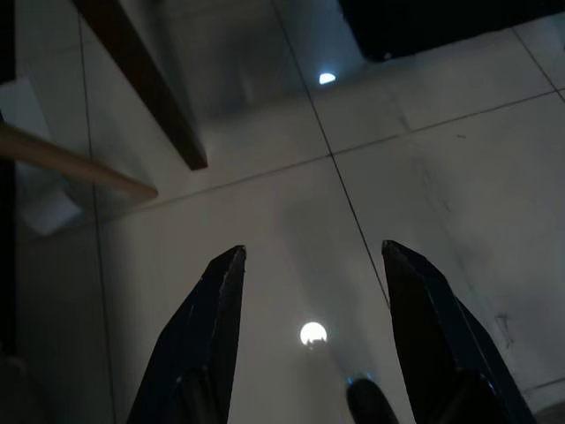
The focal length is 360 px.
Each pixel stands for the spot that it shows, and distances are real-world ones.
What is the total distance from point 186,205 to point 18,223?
1.350 ft

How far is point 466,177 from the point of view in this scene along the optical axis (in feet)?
2.495

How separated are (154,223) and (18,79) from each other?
1.961ft

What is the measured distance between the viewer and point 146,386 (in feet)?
0.209

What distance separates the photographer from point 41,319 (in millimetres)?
777

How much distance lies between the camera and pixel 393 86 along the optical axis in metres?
0.841

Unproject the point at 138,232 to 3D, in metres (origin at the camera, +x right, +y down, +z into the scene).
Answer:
(-0.317, 0.050, 0.782)

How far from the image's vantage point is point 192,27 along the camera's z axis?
3.104ft

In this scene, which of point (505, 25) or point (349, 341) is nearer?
point (349, 341)

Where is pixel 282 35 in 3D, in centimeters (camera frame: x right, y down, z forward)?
(-0.3, -44.1, 91.0)

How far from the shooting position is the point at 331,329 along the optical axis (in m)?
0.636

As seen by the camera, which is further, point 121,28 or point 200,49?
point 200,49

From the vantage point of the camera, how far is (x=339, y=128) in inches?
31.81

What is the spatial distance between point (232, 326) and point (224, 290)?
1.1 centimetres

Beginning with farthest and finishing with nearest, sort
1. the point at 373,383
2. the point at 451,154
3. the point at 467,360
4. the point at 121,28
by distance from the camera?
1. the point at 451,154
2. the point at 373,383
3. the point at 121,28
4. the point at 467,360

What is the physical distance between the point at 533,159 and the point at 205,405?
92.0 centimetres

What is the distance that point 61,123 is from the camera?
34.89 inches

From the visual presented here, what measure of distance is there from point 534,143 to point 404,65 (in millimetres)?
338

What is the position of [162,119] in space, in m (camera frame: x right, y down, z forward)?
(-0.215, -0.159, 0.637)

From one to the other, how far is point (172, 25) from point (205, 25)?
9.0 centimetres

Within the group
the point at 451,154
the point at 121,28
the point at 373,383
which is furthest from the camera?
the point at 451,154

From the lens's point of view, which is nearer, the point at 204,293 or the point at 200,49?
the point at 204,293

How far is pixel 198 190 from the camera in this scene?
78.9cm
